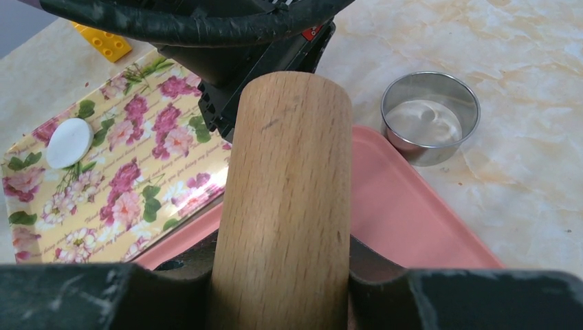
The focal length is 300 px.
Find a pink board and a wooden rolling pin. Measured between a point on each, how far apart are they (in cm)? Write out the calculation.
Pink board: pixel (405, 223), depth ≈ 22.8 cm
Wooden rolling pin: pixel (280, 268), depth ≈ 6.4 cm
Difference in the image plane ≈ 9.3 cm
Depth difference = 22.8 - 6.4 = 16.4 cm
Straight-line distance = √(difference in the image plane² + depth difference²) = √(9.3² + 16.4²) = 18.9 cm
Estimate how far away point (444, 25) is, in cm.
29.5
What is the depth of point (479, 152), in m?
0.24
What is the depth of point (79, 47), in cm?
41.2
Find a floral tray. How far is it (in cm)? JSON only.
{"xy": [93, 210], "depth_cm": 29.0}
